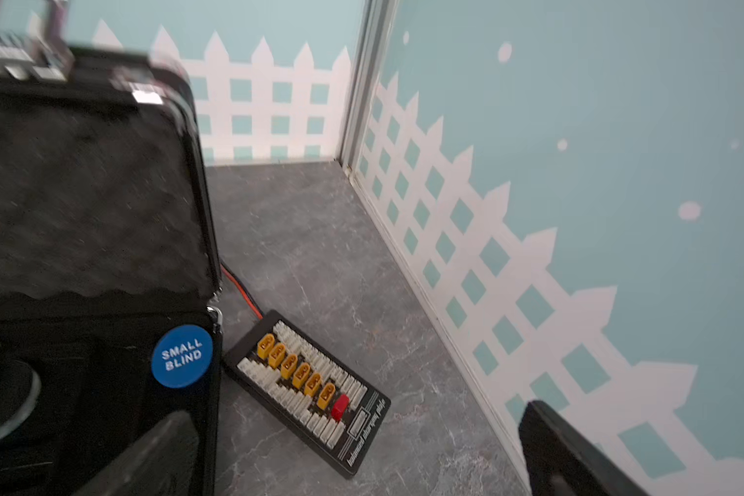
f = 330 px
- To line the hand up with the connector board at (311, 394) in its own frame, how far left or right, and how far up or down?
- left 4.0 cm, then down 17.0 cm
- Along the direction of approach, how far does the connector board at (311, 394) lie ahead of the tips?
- roughly 16.4 cm
